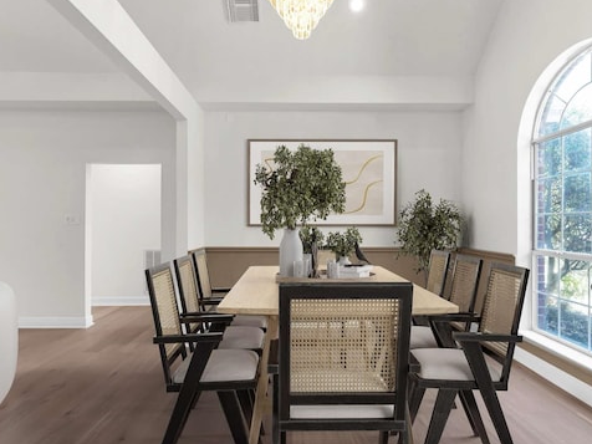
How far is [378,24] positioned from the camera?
4815mm

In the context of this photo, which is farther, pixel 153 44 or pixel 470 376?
pixel 153 44

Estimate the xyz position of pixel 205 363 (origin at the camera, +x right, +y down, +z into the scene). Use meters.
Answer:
(-0.39, 0.61, 2.12)

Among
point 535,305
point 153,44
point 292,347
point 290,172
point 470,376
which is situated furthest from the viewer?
point 153,44

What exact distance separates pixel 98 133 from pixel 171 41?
1527 millimetres

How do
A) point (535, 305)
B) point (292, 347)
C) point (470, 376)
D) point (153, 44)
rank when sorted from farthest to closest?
point (153, 44) → point (535, 305) → point (470, 376) → point (292, 347)

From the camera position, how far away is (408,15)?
4.73 metres

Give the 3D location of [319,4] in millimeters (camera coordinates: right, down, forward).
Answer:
(129, -1218, 2817)

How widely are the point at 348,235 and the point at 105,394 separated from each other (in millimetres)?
1997

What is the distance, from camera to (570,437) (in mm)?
2691

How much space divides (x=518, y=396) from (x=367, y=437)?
52.5 inches

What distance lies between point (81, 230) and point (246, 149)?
2107 mm

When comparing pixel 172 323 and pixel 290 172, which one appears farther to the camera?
pixel 290 172

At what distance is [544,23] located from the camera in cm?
382

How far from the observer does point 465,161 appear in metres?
5.53

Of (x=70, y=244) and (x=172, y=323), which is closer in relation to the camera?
(x=172, y=323)

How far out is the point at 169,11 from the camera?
4.61 metres

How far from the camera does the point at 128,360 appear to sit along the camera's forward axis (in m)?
4.24

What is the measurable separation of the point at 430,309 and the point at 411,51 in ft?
11.7

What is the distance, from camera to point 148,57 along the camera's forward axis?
12.2ft

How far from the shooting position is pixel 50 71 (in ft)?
16.8

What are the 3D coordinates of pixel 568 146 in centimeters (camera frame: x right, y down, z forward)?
(207, -57, 376)

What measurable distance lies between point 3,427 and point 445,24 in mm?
4798
